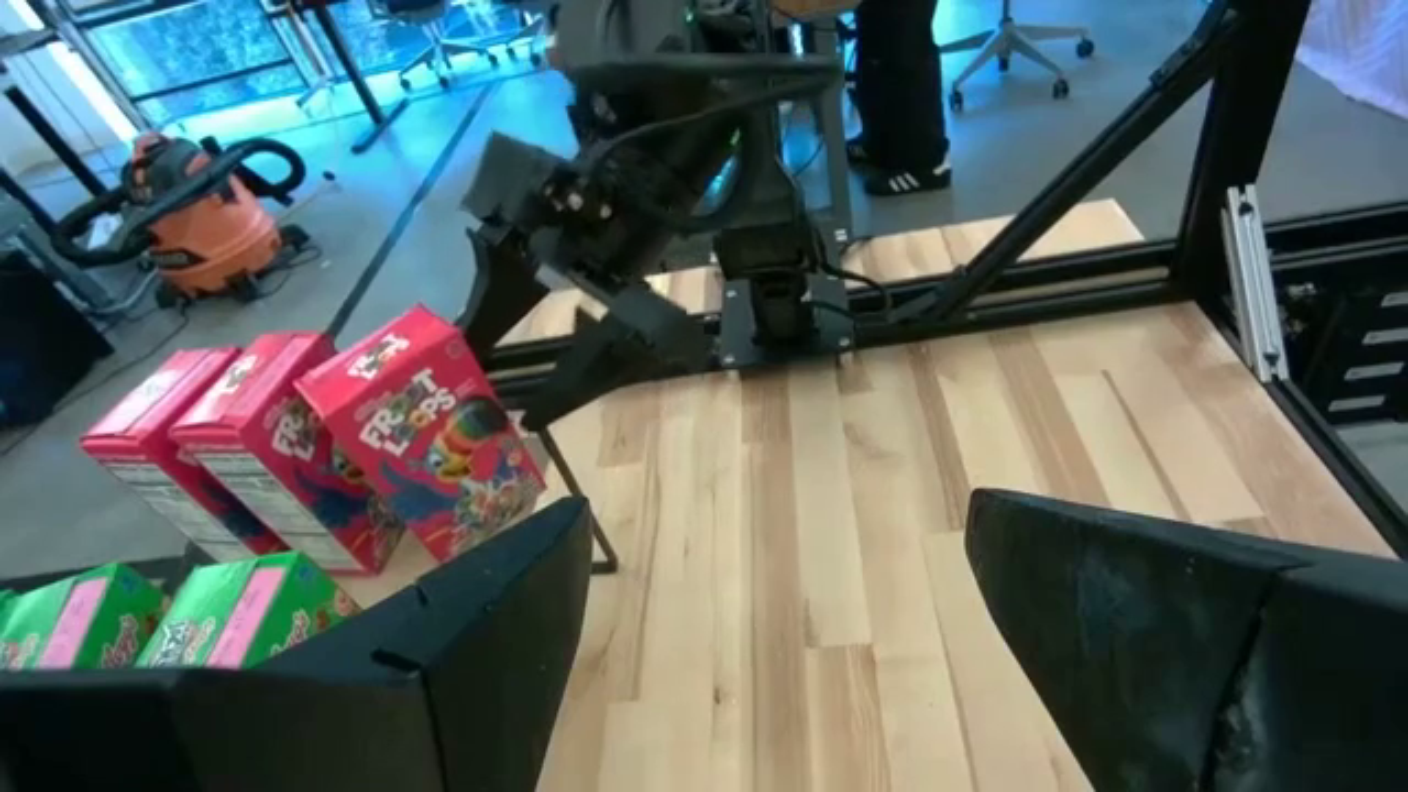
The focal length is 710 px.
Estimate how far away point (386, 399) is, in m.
0.335
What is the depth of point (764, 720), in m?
0.447
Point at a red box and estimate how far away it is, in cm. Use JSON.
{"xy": [128, 443], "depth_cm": 32.9}
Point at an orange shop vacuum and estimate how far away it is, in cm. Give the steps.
Location: (199, 223)
Edge pixels: (177, 303), (184, 140)
Size in pixels = sqrt((184 - 177)**2 + (303 - 140)**2) = 163 px
Actual size ~ 70.0 cm
Depth = focal length * actual size / size in pixels = 710 * 70.0 / 163 = 304.9 cm
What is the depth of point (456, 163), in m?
3.613
